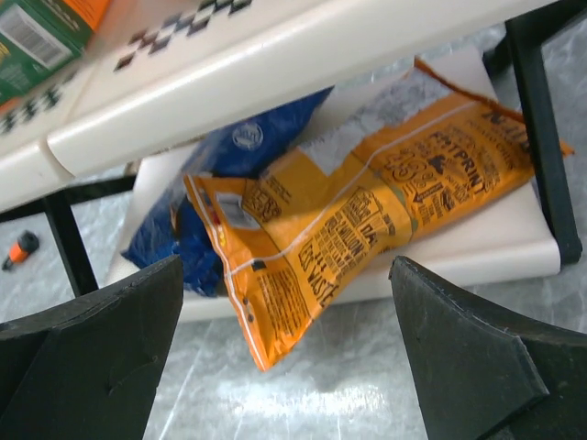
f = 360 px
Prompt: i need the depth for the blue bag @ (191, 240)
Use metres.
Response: About 0.327 metres from the camera.

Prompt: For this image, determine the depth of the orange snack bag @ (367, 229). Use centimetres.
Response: 24.3 centimetres.

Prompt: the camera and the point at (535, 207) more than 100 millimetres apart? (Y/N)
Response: Y

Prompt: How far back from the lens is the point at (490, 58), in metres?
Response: The point at (490, 58) sits about 0.337 metres away.

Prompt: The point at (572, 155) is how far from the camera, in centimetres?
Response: Looks like 28.1 centimetres.

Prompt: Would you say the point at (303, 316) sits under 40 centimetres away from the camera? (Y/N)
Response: Y

